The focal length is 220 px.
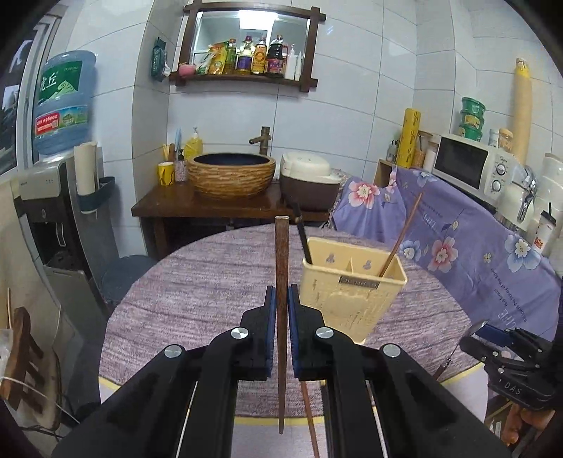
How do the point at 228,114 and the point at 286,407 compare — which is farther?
the point at 228,114

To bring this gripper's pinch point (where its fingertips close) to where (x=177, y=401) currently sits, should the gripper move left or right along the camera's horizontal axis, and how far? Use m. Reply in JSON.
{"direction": "left", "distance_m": 0.031}

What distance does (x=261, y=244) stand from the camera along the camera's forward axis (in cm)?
56.8

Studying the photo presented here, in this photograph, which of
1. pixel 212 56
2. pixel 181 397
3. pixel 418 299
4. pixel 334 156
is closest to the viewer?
pixel 181 397

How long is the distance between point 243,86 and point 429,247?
47.19 inches

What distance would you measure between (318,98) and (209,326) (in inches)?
46.59

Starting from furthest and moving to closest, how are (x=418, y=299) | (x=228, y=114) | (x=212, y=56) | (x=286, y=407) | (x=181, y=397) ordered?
1. (x=228, y=114)
2. (x=212, y=56)
3. (x=418, y=299)
4. (x=286, y=407)
5. (x=181, y=397)

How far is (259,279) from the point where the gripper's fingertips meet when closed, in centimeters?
32.7

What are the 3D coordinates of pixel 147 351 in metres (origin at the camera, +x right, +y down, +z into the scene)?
(-0.213, 0.180, 0.256)

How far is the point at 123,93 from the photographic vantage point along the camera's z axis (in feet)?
1.672

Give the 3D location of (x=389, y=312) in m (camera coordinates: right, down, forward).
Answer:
(0.225, 0.159, 0.393)

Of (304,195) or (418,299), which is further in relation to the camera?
(304,195)

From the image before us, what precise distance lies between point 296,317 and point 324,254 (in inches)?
9.54

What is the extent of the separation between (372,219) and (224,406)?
34.68 inches

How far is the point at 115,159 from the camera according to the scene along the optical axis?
633mm

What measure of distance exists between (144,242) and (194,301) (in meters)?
0.659

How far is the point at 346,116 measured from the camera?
1077 millimetres

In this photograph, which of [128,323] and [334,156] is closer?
[128,323]

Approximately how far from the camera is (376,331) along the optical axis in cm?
35.0

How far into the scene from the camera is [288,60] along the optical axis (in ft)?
2.659

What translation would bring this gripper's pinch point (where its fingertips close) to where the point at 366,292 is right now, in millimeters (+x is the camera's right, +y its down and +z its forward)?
(111, 39, 132)

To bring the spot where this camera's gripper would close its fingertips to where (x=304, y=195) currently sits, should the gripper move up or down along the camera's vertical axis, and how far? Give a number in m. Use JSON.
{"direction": "up", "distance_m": 0.184}

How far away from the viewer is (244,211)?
77.2cm

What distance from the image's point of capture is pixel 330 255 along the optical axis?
12.64 inches

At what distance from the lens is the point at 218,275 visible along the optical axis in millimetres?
441

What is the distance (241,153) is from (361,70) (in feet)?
2.888

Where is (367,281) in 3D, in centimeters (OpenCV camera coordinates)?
(10.6, 5.6, 25.2)
